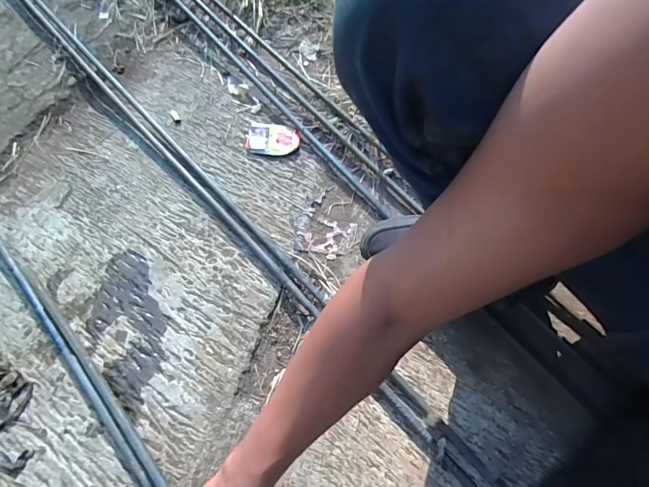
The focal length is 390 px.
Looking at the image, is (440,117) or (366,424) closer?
(440,117)

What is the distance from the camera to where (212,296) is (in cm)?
56.3

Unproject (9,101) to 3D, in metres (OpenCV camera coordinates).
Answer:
(-0.595, -0.268, 0.728)

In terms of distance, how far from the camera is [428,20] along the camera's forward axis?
0.18 meters

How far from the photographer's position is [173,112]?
0.72 m

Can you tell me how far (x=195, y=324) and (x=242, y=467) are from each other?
233 mm

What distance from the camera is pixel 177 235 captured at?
0.60 meters

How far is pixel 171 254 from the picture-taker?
58.8 centimetres

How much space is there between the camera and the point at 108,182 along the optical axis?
2.130 ft

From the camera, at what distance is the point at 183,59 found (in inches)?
30.79

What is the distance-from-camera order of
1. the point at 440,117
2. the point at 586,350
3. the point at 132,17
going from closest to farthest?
the point at 440,117, the point at 586,350, the point at 132,17

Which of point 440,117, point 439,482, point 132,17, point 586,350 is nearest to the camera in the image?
point 440,117

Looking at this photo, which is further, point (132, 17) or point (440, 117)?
point (132, 17)

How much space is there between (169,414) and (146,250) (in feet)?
0.79

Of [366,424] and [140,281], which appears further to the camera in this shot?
[140,281]

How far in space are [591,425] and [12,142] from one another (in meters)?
1.01

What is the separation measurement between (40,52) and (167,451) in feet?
2.64

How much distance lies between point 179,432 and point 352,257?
33.3 centimetres

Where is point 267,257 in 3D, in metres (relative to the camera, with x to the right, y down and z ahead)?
(-0.087, 0.021, 0.590)

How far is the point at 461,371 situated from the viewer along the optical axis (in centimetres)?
53.1

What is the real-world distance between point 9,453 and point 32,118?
0.57 meters

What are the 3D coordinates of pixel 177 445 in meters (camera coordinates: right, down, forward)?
(-0.183, 0.252, 0.482)

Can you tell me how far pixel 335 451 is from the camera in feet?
1.59
